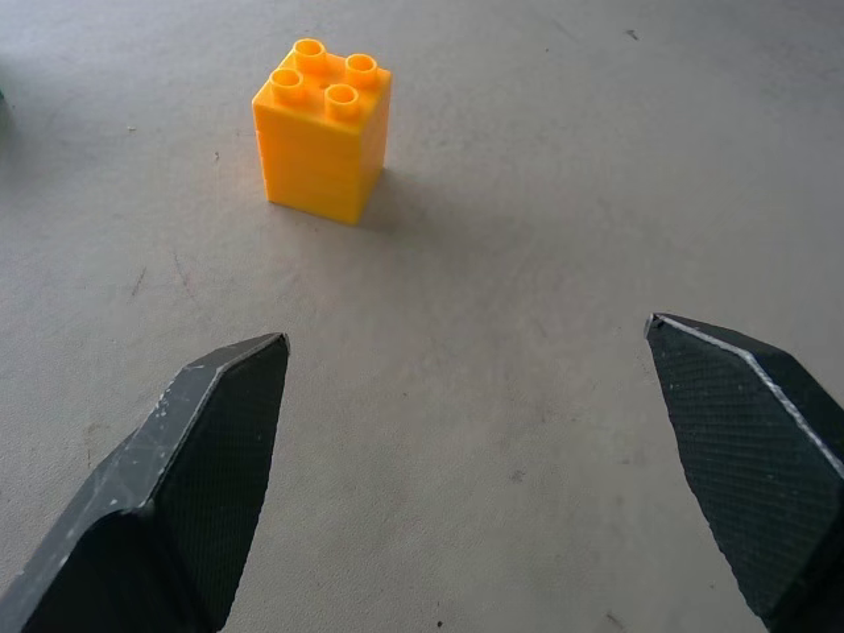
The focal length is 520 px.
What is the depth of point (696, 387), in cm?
8.4
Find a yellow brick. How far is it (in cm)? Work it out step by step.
Position in the image: (321, 108)
Endpoints: (296, 207), (339, 56)
Apparent span = sqrt((339 - 296)**2 + (207 - 56)**2) = 157 px
Actual span ~ 4.6 cm
Distance = focal length * actual span / apparent span = 520 * 4.6 / 157 = 15.2 cm
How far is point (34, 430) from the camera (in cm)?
11.8
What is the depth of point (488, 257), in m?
0.165
